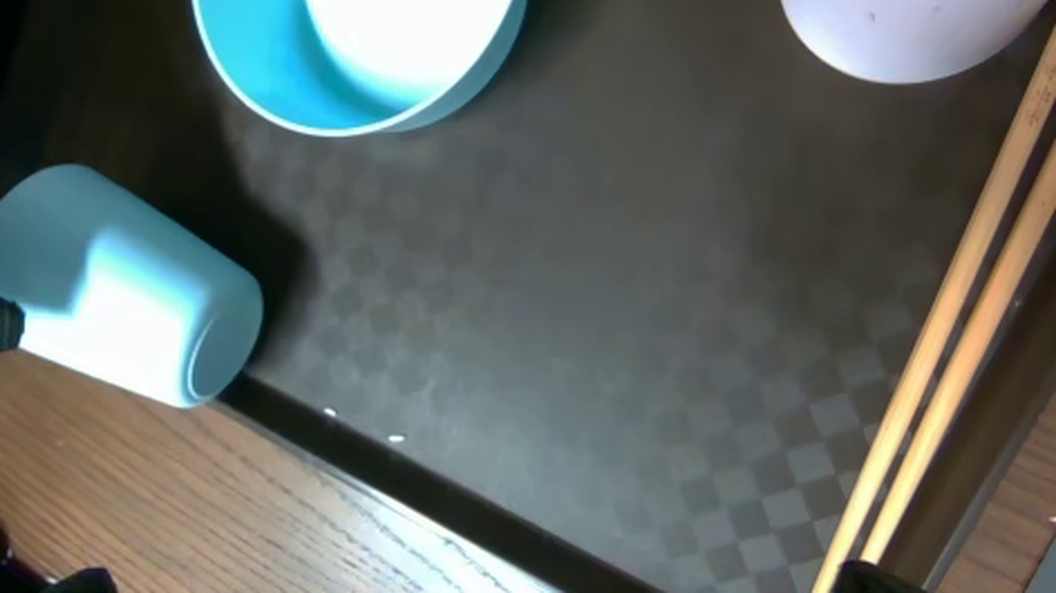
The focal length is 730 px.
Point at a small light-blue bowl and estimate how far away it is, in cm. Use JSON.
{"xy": [354, 59], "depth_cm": 27.8}
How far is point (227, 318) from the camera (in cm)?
26.5
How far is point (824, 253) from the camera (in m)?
0.233
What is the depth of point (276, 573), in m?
0.314
